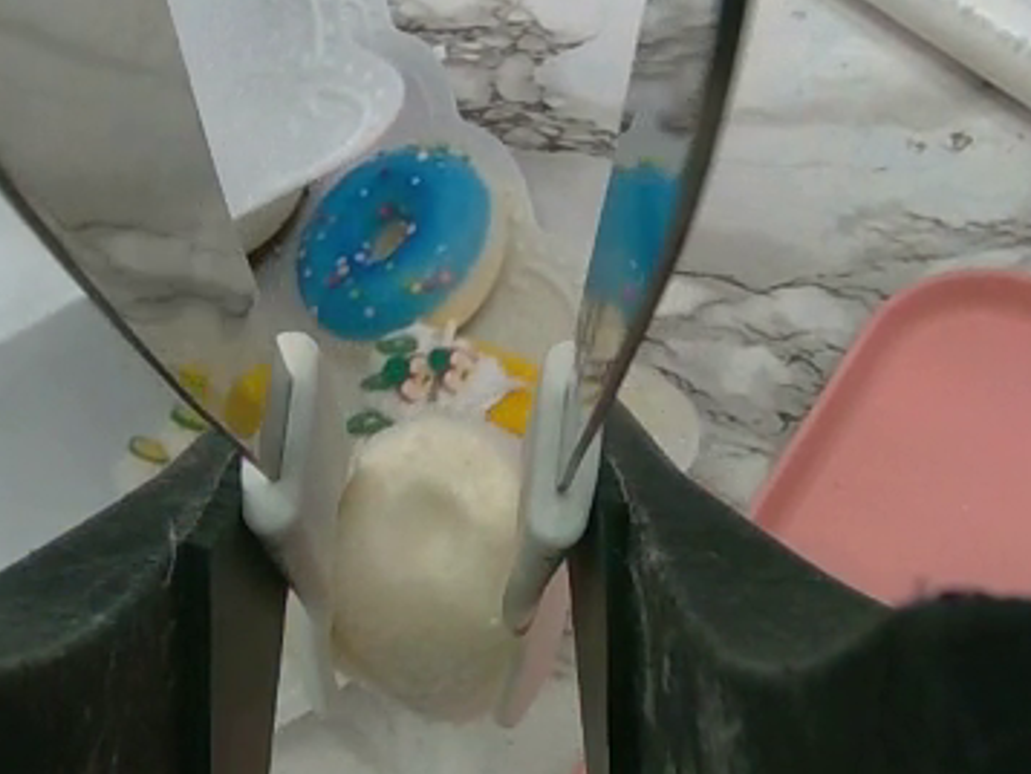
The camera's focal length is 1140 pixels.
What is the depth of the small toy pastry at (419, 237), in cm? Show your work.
True size ~ 6.2 cm
Endpoints: (299, 259), (506, 222)
Size in the image = sqrt((506 - 299)**2 + (259 - 222)**2) = 210 px
Depth = focal length * true size / size in the image = 1140 * 6.2 / 210 = 33.7 cm
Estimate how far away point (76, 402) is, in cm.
37.6
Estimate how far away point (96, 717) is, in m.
0.065
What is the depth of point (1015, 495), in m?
0.279
